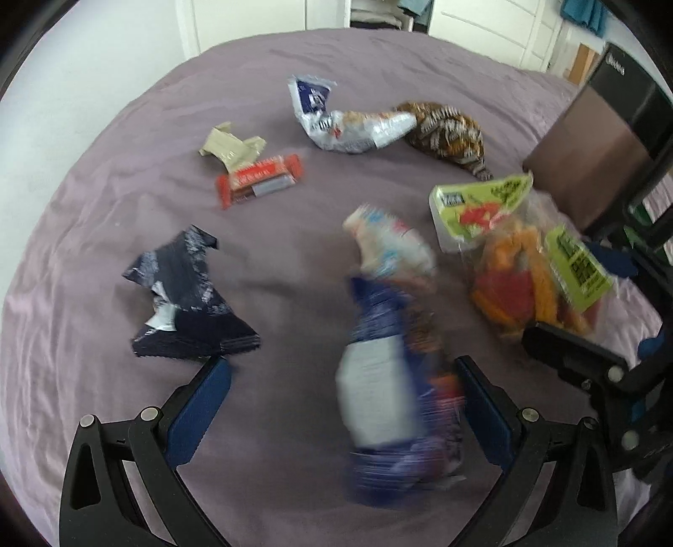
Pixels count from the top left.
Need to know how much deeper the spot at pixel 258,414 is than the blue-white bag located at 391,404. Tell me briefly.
The spot at pixel 258,414 sits 2.6 centimetres further back.

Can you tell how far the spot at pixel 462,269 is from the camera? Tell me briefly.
Looks like 15.5 centimetres.

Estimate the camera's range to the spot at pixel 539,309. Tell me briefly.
Maybe 10.5 centimetres.

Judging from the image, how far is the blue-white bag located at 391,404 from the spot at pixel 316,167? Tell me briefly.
The distance is about 17.8 centimetres.

